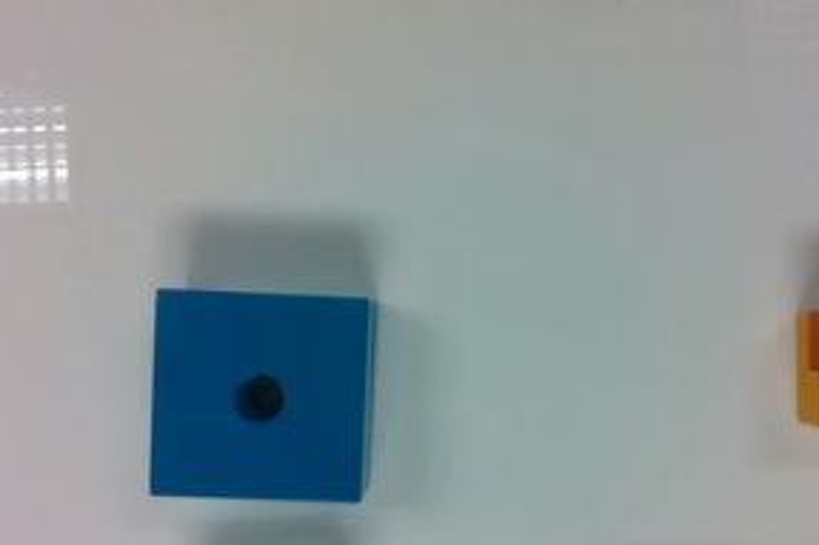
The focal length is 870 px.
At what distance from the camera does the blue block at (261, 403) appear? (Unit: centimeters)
31.0cm

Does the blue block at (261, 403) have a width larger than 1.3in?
yep

